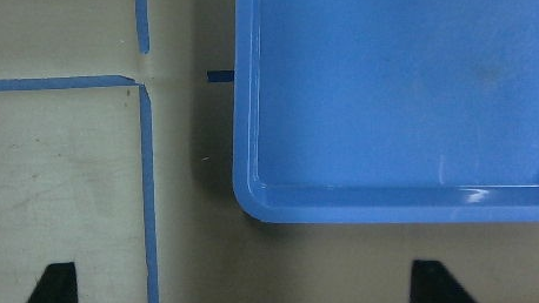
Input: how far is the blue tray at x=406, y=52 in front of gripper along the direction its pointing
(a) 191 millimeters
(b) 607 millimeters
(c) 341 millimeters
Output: c
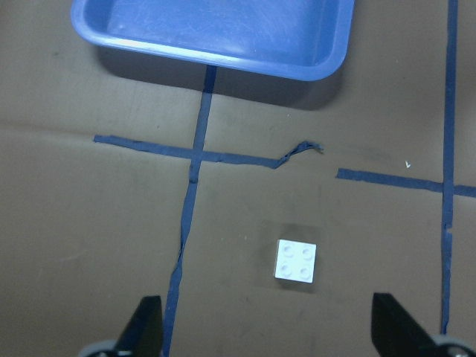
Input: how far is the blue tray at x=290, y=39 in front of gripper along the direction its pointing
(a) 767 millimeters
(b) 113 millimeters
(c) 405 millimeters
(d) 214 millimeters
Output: d
